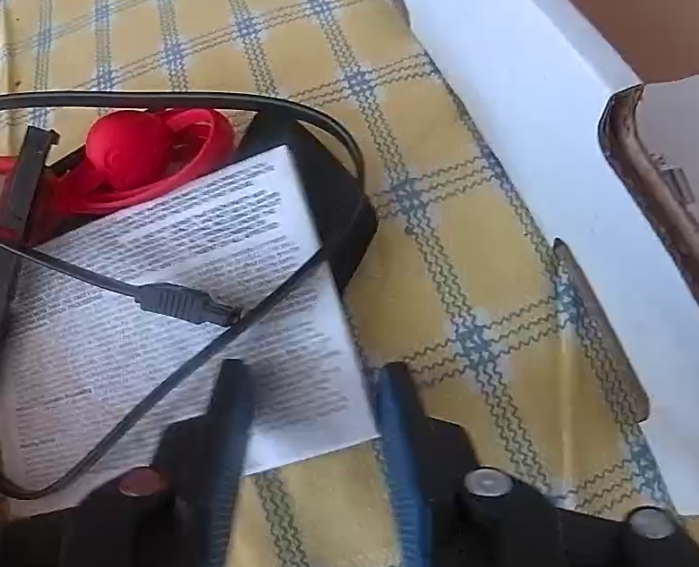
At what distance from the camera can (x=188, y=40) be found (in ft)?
0.629

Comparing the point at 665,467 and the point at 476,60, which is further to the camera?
the point at 476,60

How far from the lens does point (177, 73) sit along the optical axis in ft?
0.606

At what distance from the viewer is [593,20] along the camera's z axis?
17.6 cm

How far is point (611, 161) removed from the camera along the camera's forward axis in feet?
0.317

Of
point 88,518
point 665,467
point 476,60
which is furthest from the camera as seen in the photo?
point 476,60

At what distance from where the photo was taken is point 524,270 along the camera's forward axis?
0.143 metres

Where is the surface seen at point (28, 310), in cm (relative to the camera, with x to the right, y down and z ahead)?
(-8.8, 0.9, 13.5)

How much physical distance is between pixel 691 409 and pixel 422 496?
59 millimetres

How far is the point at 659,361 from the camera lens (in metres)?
0.103

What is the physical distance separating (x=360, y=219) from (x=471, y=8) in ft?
0.202

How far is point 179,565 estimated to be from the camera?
2.79 inches

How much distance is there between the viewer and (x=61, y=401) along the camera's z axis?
0.126 meters

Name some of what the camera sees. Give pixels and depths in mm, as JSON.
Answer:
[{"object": "yellow-and-blue checked cloth", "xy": [280, 39], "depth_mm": 187}]

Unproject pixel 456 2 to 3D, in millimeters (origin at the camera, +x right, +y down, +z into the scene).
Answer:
(30, -74, 131)

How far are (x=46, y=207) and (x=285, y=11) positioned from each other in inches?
4.66

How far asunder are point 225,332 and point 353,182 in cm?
5.0

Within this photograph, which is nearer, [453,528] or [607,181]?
[453,528]
